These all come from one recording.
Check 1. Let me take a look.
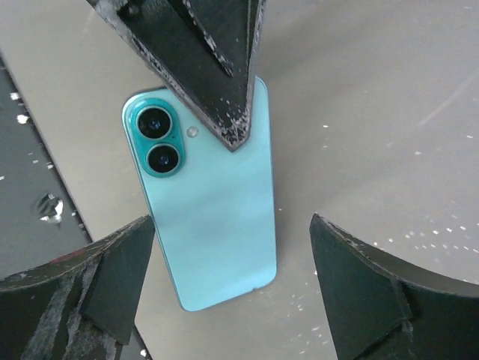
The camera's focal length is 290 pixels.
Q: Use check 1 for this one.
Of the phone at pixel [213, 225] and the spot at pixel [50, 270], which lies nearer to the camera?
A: That's the spot at pixel [50, 270].
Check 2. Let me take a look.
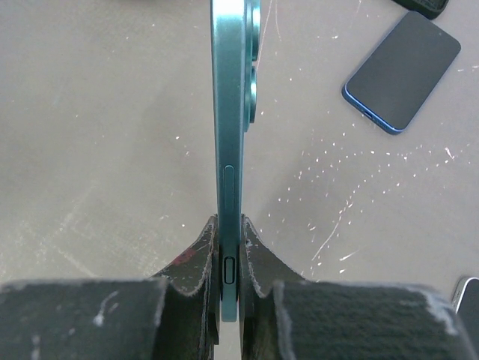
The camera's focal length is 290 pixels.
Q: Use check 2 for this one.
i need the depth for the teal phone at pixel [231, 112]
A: It's about 3.0 inches away.
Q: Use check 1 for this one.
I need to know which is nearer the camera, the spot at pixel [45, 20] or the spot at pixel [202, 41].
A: Pretty sure it's the spot at pixel [202, 41].
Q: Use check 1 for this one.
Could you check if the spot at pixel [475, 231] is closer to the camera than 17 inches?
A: Yes
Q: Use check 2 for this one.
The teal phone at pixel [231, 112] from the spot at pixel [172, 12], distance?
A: Roughly 10.2 inches in a straight line.
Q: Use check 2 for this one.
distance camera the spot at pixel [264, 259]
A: That's 3.6 inches.
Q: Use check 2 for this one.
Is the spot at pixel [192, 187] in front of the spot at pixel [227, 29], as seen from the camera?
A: No
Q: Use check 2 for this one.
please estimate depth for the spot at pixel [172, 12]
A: Around 11.1 inches.
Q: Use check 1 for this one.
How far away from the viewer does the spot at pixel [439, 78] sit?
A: The camera is 9.3 inches from the spot at pixel [439, 78].
